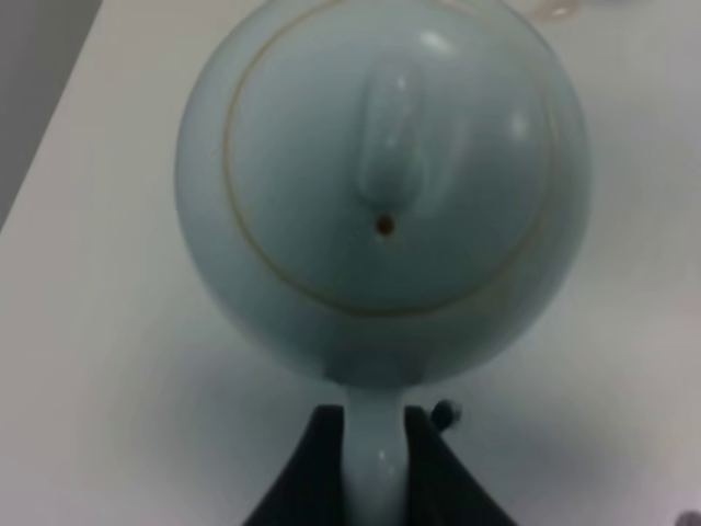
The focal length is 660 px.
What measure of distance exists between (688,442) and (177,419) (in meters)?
0.19

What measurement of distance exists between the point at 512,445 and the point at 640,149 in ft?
0.37

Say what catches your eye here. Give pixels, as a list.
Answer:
- blue porcelain teapot (382,166)

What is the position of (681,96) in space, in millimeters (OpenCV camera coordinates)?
(114, -56, 232)

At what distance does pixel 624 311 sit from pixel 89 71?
10.19 inches

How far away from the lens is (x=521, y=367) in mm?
232

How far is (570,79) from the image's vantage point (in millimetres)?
244

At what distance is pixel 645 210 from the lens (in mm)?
229

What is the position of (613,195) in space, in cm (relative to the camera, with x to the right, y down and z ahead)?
(9.2, -2.2, 23.3)

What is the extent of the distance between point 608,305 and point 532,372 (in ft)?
0.11

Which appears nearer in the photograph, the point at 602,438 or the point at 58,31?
the point at 602,438

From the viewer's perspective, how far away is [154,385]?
0.918ft

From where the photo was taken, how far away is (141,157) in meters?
0.30

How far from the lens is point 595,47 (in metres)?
0.24

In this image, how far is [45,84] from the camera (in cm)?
32.8

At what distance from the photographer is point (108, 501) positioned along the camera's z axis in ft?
0.91

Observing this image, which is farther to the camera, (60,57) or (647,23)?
(60,57)
